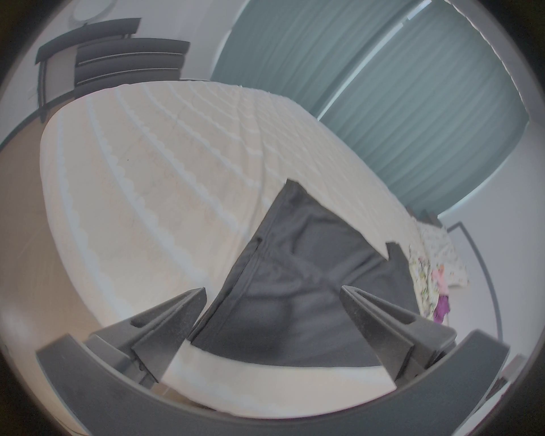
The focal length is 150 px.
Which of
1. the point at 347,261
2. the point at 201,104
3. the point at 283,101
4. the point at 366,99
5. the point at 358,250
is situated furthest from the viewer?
the point at 366,99

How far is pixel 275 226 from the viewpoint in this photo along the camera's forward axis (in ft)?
0.696

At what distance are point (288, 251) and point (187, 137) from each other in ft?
0.854

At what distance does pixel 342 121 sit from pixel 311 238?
5.024 ft

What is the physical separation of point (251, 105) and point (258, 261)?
0.565 meters

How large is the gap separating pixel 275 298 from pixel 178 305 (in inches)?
4.17

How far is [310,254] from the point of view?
0.214m

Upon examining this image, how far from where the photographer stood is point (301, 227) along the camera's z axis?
23.4cm

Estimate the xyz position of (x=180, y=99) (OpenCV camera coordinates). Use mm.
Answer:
(-244, -315, 284)

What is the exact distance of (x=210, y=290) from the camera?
0.426 ft

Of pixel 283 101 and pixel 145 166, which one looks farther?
pixel 283 101

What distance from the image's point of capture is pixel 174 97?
0.277m

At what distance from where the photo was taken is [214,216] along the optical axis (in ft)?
0.577

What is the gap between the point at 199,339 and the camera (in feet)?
0.310

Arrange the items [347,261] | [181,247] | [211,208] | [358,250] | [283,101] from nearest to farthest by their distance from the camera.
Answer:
[181,247], [211,208], [347,261], [358,250], [283,101]

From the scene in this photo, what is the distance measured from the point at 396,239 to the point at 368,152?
3.856ft

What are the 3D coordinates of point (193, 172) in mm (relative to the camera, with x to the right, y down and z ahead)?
(-114, -66, 193)

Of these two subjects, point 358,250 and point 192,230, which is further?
point 358,250

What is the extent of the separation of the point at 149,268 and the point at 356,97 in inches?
68.42

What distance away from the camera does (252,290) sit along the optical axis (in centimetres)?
14.1

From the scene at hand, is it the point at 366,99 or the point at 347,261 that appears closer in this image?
the point at 347,261

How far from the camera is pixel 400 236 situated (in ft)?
1.836

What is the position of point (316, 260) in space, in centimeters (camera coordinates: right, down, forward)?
(6.6, 6.3, 21.3)
